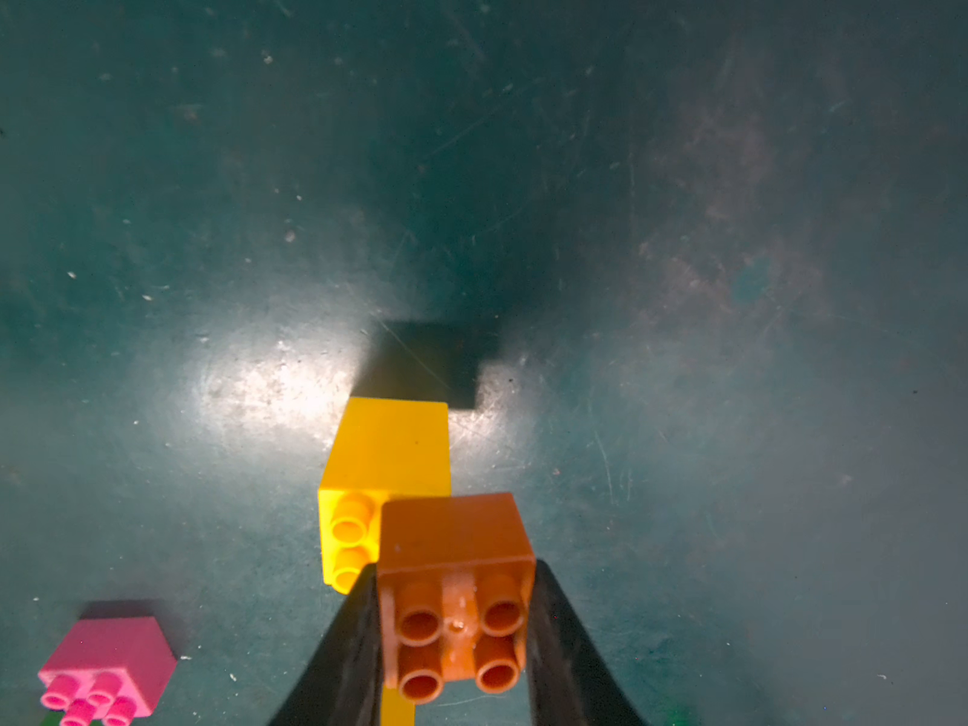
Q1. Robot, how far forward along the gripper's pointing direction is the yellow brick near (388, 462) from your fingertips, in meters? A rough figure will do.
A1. 0.02 m or so.

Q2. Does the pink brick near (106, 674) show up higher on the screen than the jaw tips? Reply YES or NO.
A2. NO.

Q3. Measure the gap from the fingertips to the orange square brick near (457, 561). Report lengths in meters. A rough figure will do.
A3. About 0.03 m from the orange square brick near (457, 561).

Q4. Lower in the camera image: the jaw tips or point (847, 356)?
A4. In the camera image, the jaw tips appear lower than point (847, 356).

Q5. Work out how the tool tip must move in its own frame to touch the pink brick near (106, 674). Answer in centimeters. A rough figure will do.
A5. The hand-frame displacement from the fingertips to the pink brick near (106, 674) is 13 cm left, 8 cm down and 2 cm forward.

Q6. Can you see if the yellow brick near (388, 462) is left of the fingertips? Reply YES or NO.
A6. YES

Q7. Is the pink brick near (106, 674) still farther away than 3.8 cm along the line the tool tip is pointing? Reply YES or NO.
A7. NO

